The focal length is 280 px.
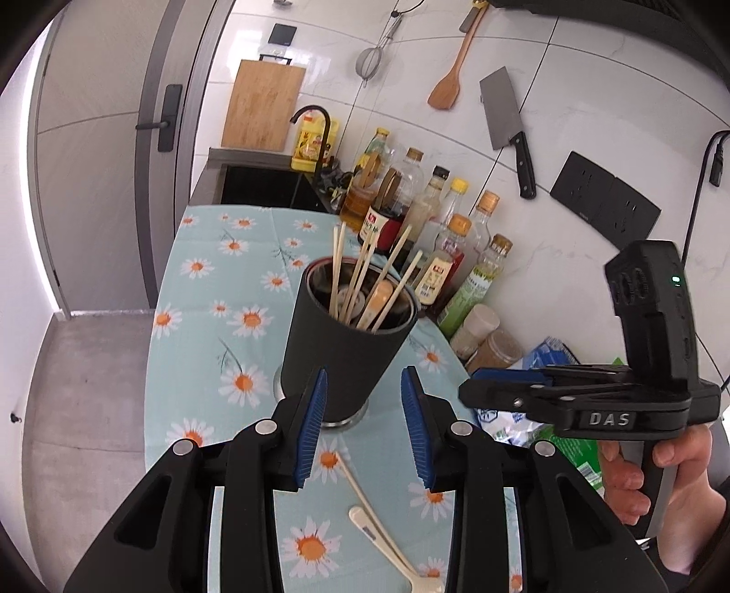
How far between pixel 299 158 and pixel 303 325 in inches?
38.82

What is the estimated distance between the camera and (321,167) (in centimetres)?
98.1

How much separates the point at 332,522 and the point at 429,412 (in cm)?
23.0

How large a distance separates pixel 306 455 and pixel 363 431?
0.854 ft

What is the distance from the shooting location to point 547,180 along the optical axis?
35.9 centimetres

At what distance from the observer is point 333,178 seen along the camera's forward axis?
91.6 centimetres

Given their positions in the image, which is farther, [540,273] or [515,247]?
[515,247]

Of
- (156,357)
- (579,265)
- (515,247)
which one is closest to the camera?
(156,357)

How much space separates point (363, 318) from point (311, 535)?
230 millimetres

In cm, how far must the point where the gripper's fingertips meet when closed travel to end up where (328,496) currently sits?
20.0

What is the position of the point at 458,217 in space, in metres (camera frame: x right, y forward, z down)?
(0.148, 0.420, -0.140)

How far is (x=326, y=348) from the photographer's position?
0.223 m

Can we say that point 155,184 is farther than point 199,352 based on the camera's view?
Yes

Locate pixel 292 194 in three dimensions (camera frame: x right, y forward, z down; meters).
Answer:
(-0.300, 1.058, -0.451)

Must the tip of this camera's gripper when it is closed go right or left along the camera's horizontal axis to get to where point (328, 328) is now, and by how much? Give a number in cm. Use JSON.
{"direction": "left", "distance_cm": 2.9}

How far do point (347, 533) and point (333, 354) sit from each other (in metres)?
0.190

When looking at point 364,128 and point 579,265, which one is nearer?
point 579,265

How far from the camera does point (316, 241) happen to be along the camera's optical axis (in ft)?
2.032

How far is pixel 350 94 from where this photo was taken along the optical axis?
2.987 feet

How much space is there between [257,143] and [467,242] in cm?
91.1

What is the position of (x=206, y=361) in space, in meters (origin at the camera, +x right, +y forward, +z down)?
(-0.201, 0.309, 0.070)

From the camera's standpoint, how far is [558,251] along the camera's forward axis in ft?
1.182

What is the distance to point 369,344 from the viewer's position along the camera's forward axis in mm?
216

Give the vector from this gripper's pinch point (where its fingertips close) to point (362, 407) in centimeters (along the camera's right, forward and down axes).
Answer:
(-0.5, 21.0, 9.4)

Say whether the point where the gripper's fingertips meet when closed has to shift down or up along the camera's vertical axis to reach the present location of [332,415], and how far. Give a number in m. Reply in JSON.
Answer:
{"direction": "down", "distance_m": 0.085}

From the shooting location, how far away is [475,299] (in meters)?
0.458

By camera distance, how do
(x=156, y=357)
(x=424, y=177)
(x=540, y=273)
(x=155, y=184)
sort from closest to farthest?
(x=156, y=357) → (x=540, y=273) → (x=424, y=177) → (x=155, y=184)
